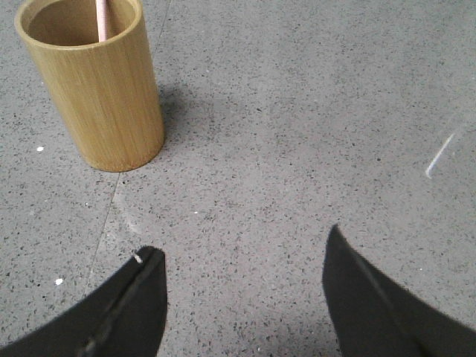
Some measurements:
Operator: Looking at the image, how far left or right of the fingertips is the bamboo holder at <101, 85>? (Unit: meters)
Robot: Something like 0.095 m to the left.
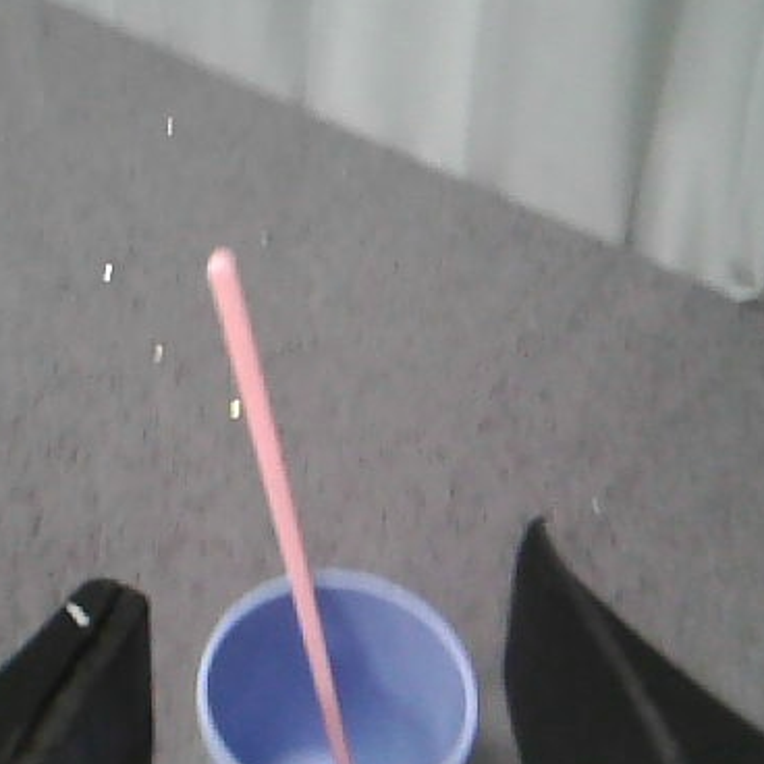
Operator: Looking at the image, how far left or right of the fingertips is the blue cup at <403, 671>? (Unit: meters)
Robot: Something like 0.027 m to the right.
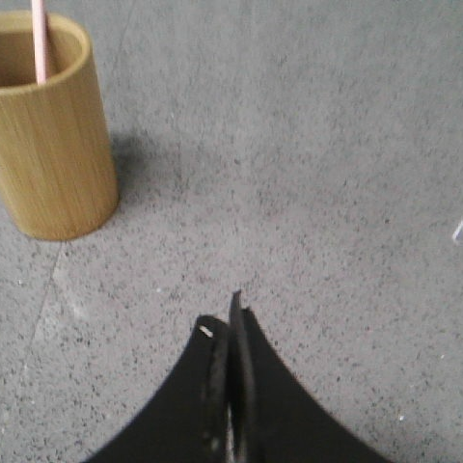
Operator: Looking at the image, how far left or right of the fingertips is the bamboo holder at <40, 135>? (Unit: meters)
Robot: Something like 0.102 m to the left.
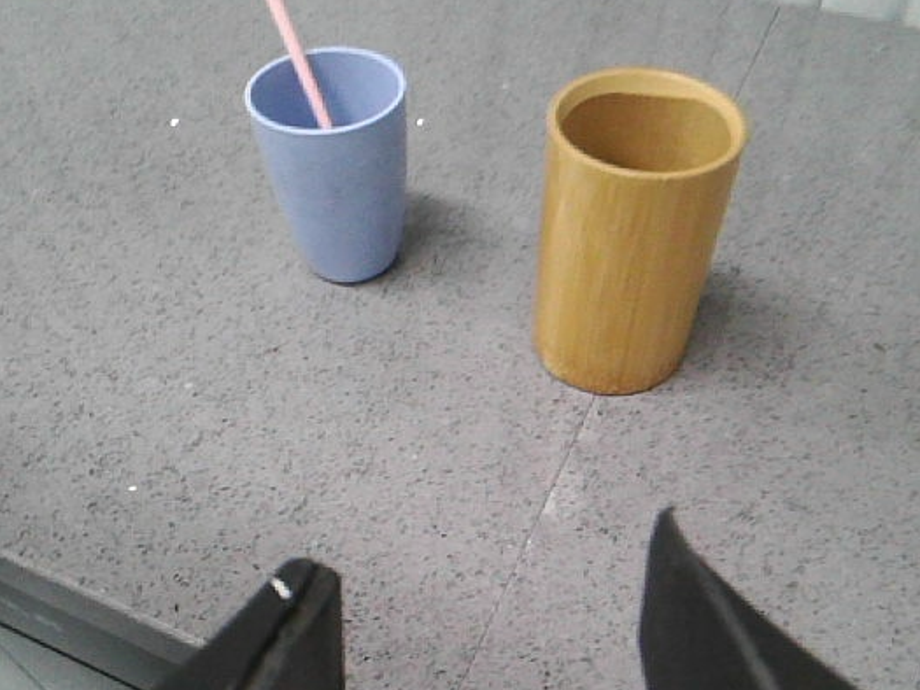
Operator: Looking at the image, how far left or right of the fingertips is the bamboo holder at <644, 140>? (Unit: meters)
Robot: Something like 0.075 m to the right.
